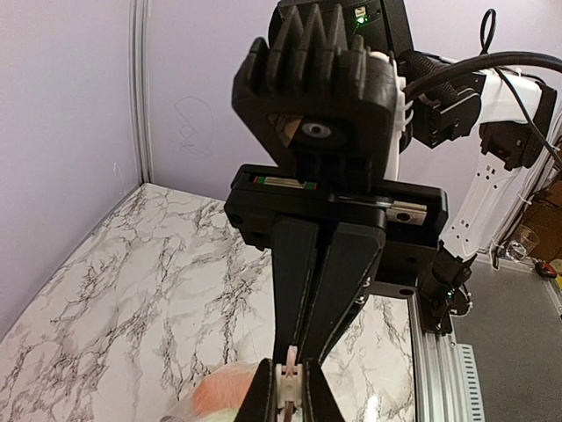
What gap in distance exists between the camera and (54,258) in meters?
0.485

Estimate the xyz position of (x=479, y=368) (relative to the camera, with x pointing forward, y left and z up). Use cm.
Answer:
(42.9, -36.6, -28.8)

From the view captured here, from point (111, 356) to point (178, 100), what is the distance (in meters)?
0.576

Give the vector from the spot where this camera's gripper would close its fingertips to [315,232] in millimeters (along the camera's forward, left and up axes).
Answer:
(22, -10, 47)

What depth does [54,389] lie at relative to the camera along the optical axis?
11.83 inches

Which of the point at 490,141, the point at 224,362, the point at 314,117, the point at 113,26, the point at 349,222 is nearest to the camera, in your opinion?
the point at 314,117

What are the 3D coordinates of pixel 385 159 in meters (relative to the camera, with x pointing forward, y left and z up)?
(0.077, -0.027, 0.016)

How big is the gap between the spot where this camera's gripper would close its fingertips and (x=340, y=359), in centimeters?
40.1

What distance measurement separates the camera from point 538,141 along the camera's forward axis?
281mm

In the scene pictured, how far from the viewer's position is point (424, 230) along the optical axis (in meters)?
0.125

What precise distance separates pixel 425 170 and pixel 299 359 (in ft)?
2.126

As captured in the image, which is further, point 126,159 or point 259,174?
point 126,159

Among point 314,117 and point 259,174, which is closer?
point 314,117

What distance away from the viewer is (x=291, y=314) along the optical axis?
10.6 cm

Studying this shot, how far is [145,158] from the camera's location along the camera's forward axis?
2.456 feet

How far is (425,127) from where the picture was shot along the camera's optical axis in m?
0.184

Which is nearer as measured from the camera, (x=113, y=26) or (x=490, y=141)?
(x=490, y=141)

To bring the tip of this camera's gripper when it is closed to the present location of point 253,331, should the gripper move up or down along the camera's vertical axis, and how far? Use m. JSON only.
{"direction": "down", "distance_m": 0.137}

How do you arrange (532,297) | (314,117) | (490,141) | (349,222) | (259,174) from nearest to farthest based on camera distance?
(314,117) < (349,222) < (259,174) < (490,141) < (532,297)

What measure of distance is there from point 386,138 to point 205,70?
65.6 cm

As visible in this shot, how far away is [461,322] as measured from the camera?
518 millimetres

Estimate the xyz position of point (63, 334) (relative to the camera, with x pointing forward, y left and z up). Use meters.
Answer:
(0.377, 0.377, -0.199)

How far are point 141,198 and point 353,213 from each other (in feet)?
2.347

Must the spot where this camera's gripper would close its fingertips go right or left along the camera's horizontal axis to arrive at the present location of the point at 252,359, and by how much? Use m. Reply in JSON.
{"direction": "left", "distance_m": 0.054}

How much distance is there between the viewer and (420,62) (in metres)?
0.153

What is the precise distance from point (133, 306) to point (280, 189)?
456 mm

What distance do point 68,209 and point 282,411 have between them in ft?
2.088
